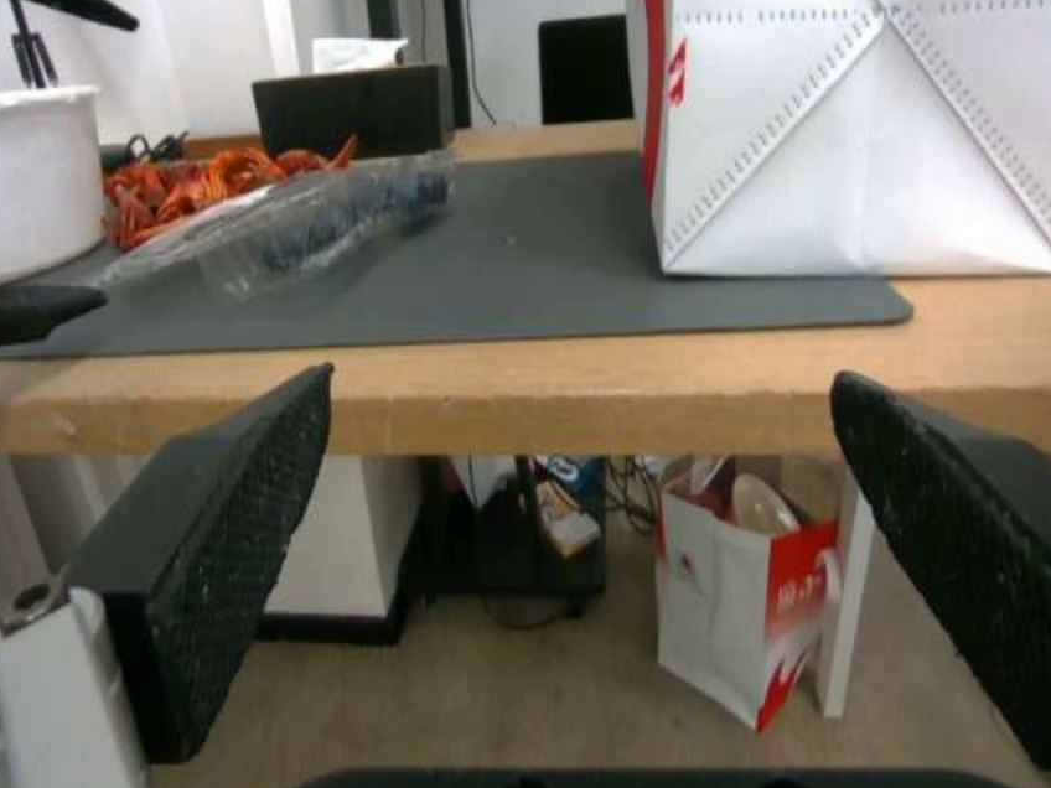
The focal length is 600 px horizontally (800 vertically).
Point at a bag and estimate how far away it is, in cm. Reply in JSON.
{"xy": [739, 592], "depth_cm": 96.8}
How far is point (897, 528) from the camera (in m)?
0.10
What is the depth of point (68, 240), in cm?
44.7
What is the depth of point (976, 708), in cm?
102.6
